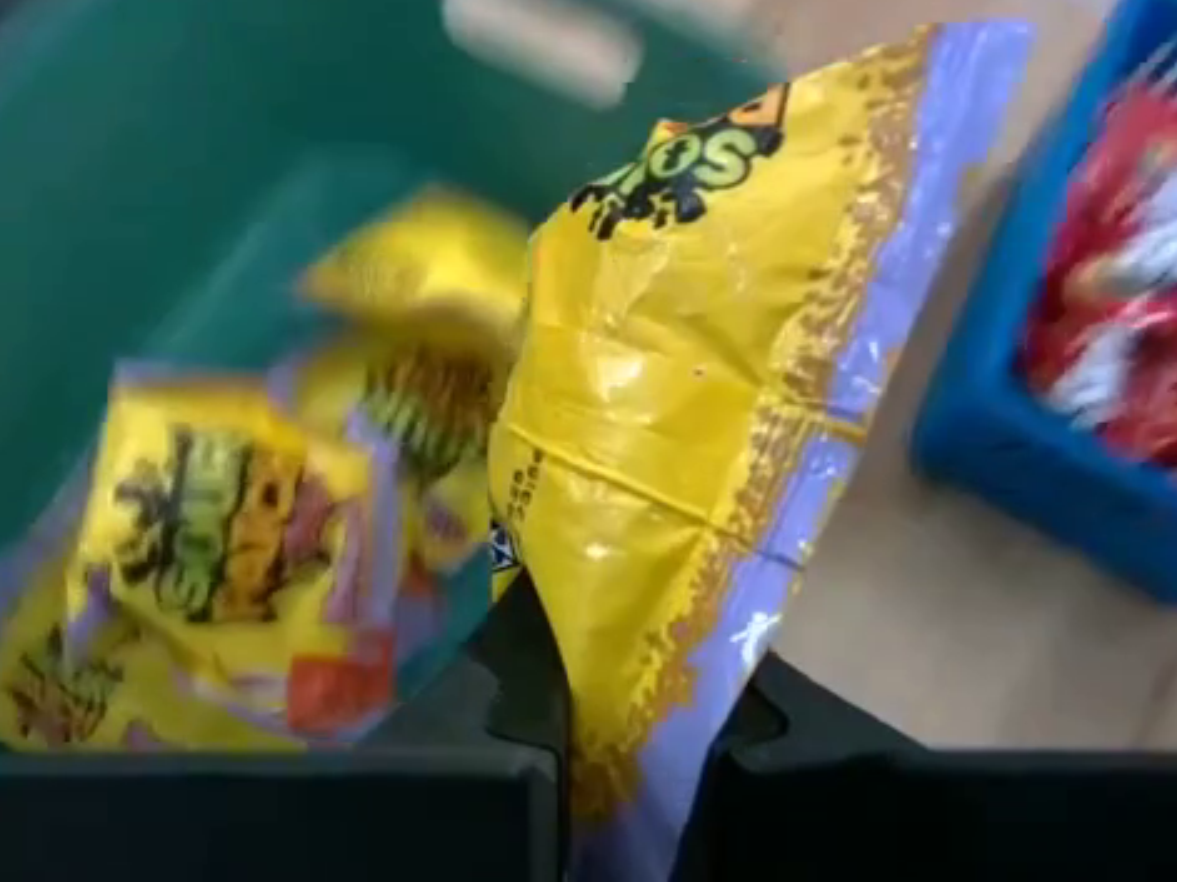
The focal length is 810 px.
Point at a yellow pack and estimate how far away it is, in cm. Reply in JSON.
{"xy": [233, 545], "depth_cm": 15.3}
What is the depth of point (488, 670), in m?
0.070
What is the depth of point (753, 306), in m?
0.069
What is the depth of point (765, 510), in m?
0.064
